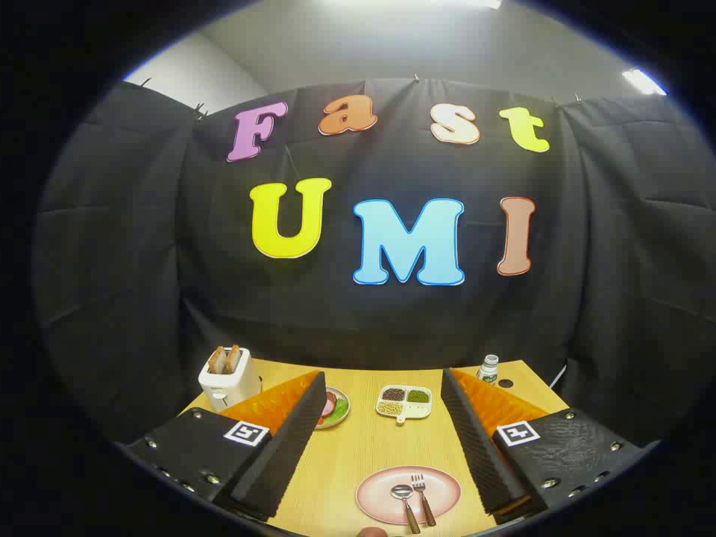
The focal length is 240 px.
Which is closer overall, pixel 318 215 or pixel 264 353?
pixel 318 215

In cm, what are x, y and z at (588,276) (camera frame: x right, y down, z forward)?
(93.7, 2.4, 67.3)

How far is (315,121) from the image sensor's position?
73.5 cm

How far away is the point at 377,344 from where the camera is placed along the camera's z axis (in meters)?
0.820

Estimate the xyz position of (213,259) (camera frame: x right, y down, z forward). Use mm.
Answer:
(-559, -43, 826)

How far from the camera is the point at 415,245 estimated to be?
760 millimetres

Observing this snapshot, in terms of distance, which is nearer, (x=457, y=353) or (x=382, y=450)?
(x=382, y=450)

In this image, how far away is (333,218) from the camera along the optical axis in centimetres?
77.4

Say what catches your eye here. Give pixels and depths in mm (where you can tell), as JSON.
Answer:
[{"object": "white toaster", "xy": [228, 382], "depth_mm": 452}, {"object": "spoon", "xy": [403, 494]}, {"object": "small bottle", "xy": [488, 368], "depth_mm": 528}, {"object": "wooden table", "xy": [353, 455], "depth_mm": 400}, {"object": "small white tray", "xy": [405, 402], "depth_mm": 602}, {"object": "green plate", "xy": [339, 409], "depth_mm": 572}]

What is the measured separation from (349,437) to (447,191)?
879 millimetres

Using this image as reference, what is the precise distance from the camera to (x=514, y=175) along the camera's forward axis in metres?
0.700

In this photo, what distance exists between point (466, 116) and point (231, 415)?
3.490 feet

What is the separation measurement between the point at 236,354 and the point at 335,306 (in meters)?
0.379

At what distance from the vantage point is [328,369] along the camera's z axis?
0.846 m

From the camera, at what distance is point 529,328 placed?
76.6 cm

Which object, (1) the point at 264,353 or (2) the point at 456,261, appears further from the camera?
(1) the point at 264,353

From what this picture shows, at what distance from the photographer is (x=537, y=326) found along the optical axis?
758 millimetres

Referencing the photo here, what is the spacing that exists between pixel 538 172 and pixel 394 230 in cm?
64.8
